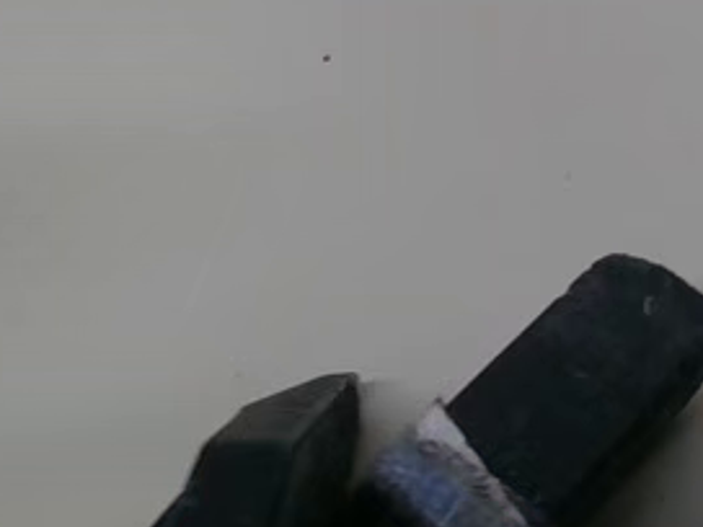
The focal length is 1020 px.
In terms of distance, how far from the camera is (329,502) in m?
0.084

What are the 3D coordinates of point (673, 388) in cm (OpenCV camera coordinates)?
(2.8, 1.1, 8.7)

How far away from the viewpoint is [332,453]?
8.6 cm

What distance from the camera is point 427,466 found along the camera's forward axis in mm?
85

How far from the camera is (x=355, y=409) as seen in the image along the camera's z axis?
99mm

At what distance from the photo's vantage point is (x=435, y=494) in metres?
0.084

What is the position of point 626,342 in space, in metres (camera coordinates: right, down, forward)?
(0.025, 0.007, 0.089)

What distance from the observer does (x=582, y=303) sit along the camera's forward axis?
91 millimetres

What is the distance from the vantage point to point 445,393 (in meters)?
0.104

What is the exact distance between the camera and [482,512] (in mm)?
82

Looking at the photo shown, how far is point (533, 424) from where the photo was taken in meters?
0.086
